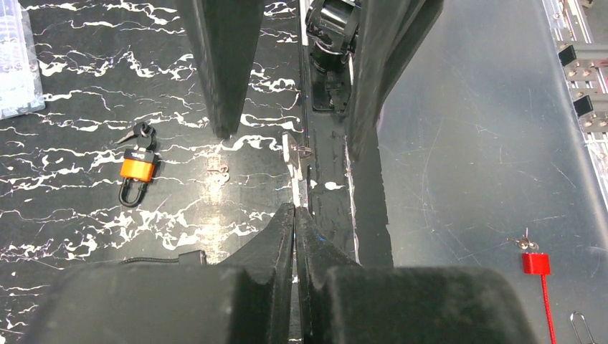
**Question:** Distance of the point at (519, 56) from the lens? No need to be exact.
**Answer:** 23 inches

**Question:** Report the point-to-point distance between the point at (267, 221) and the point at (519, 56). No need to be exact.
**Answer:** 23 inches

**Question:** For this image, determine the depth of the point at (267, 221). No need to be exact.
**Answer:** 18 inches

